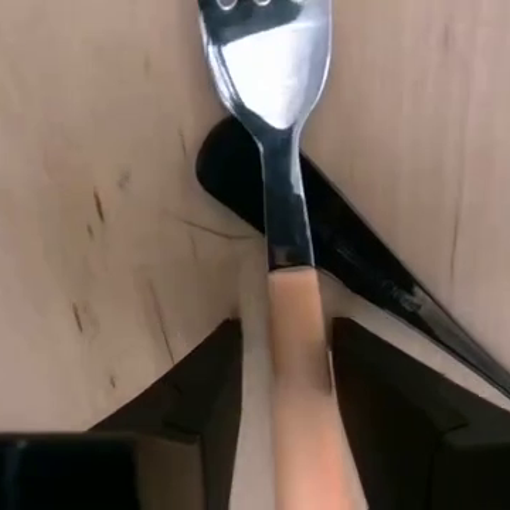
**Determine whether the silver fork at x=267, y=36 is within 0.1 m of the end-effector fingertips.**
yes

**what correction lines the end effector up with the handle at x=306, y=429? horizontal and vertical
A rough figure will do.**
right by 0.00 m / down by 0.01 m

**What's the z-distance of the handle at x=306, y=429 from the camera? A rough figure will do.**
approx. 0.09 m

